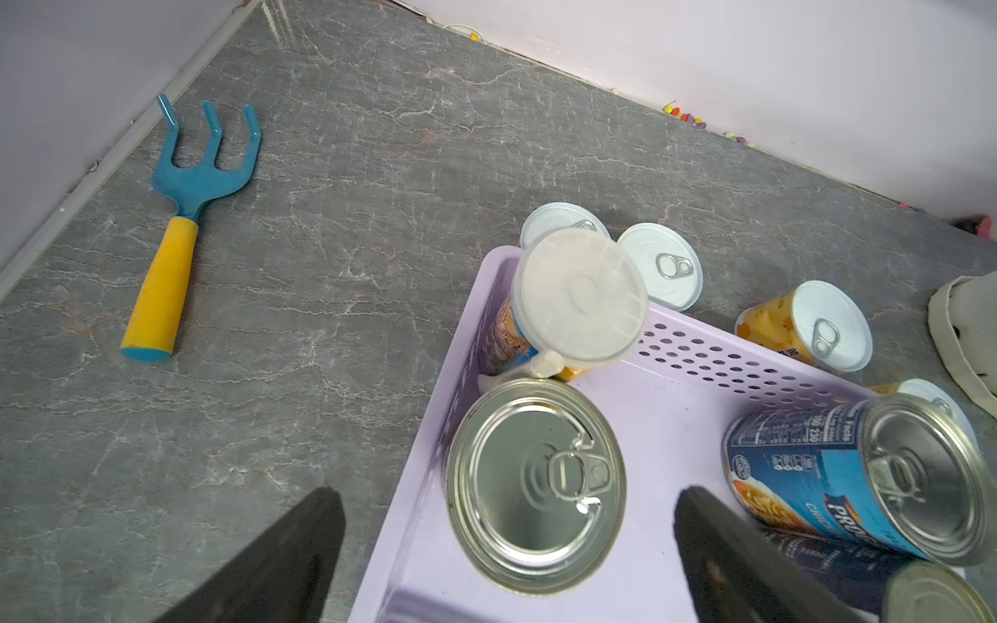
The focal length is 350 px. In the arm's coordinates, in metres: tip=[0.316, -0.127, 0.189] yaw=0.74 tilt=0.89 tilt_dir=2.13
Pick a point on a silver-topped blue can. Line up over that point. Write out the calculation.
Silver-topped blue can: at (536, 485)
Where the gripper would land: (475, 491)
Gap right in the image ≈ 0.026 m
Gap up in the image ≈ 0.002 m
Image right, in the arm's axes = (cos(yaw), sin(yaw)) = (cos(0.74), sin(0.74)) = (0.738, 0.674)
Image up, in the arm's axes = (-sin(yaw), cos(yaw)) = (-0.674, 0.738)
Move = gap right * image right + gap up * image up = 0.026 * (0.738, 0.674) + 0.002 * (-0.674, 0.738) = (0.018, 0.019) m
Goal = tip + move = (0.316, -0.127) + (0.018, 0.019) = (0.334, -0.108) m
Length of the move = sqrt(0.018^2 + 0.019^2) = 0.026 m
Already lined up (within 0.02 m)? 0.026 >= 0.02, so no
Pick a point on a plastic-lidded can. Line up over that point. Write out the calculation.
Plastic-lidded can: at (579, 302)
Where the gripper would land: (475, 491)
Gap right in the image ≈ 0.042 m
Gap up in the image ≈ 0.073 m
Image right, in the arm's axes = (cos(yaw), sin(yaw)) = (cos(0.74), sin(0.74)) = (0.738, 0.674)
Image up, in the arm's axes = (-sin(yaw), cos(yaw)) = (-0.674, 0.738)
Move = gap right * image right + gap up * image up = 0.042 * (0.738, 0.674) + 0.073 * (-0.674, 0.738) = (-0.018, 0.082) m
Goal = tip + move = (0.316, -0.127) + (-0.018, 0.082) = (0.298, -0.045) m
Length of the move = sqrt((-0.018)^2 + 0.082^2) = 0.084 m
Already lined up (within 0.02 m)? 0.084 >= 0.02, so no
